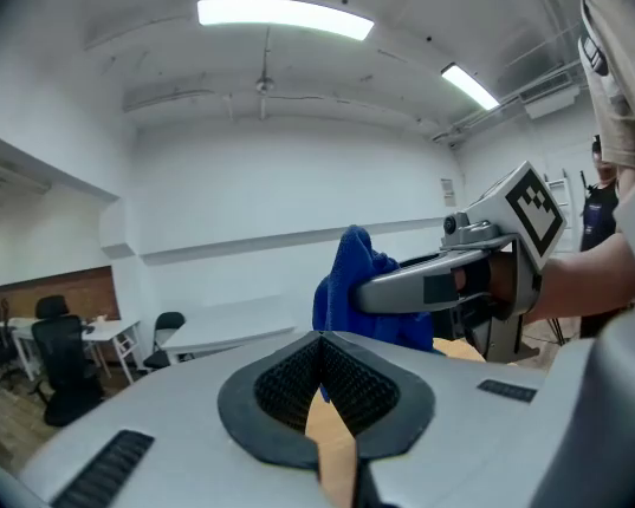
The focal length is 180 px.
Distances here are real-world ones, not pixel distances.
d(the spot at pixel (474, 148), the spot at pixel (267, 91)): 412 centimetres
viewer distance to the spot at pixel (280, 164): 213 centimetres
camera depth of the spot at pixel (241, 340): 120 centimetres
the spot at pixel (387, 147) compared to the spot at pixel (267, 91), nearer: the spot at pixel (267, 91)
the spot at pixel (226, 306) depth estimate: 197 centimetres
